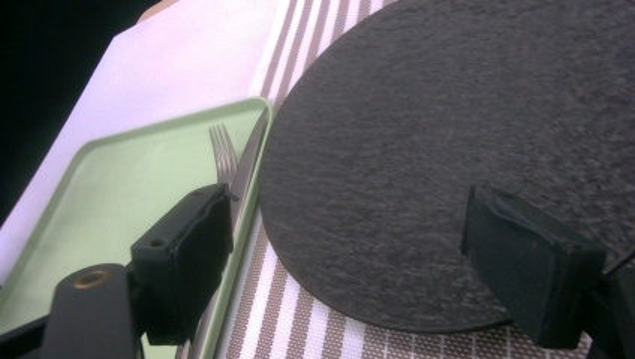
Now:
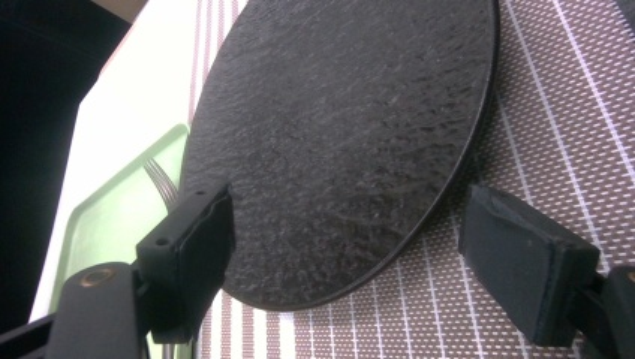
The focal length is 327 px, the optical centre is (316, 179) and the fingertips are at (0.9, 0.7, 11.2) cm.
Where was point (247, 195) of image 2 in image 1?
[336, 196]
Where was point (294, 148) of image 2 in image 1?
[404, 167]
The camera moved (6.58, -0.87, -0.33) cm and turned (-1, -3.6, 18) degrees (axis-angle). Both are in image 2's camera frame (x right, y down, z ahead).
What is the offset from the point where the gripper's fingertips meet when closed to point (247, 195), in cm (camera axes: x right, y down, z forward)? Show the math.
Match in image 1: (336, 196)
Lens distortion: small
Without the rotation = (336, 196) rotated by (1, 3.6, -18) degrees = (360, 180)
Parallax in x = 360 - 247 = 113 px
Pixels from centre = 360 - 316 = 44 px
Depth = (focal length * move right - pixels from centre * move ahead) / parallax = (327 * 6.58 - 44 * (-0.33)) / 113 = (2151.66 - (-14.52)) / 113 = 2166.18 / 113 = 19.2 cm
Right of the camera = (x - centre x) * depth / focal length = (247 - 316) * 19.2 / 327 = -4.1 cm
Down from the camera = (y - centre y) * depth / focal length = (195 - 179) * 19.2 / 327 = 0.9 cm
From the fingertips = (right, down, depth) - fingertips = (-4.1, 0.9, 19.2) - (0.9, 0.7, 11.2) = (-5.0, 0.2, 8.0) cm
Between the fingers? no
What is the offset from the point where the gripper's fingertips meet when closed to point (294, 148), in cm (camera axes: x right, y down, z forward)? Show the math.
Match in image 1: (404, 167)
Lens distortion: small
Without the rotation = (404, 167) rotated by (1, 3.6, -18) degrees = (417, 131)
Parallax in x = 417 - 294 = 123 px
Pixels from centre = 417 - 316 = 101 px
Depth = (focal length * move right - pixels from centre * move ahead) / parallax = (327 * 6.58 - 101 * (-0.33)) / 123 = (2151.66 - (-33.33)) / 123 = 2184.99 / 123 = 17.8 cm
Right of the camera = (x - centre x) * depth / focal length = (294 - 316) * 17.8 / 327 = -1.2 cm
Down from the camera = (y - centre y) * depth / focal length = (148 - 179) * 17.8 / 327 = -1.7 cm
From the fingertips = (right, down, depth) - fingertips = (-1.2, -1.7, 17.8) - (0.9, 0.7, 11.2) = (-2.1, -2.4, 6.6) cm
Between the fingers? no
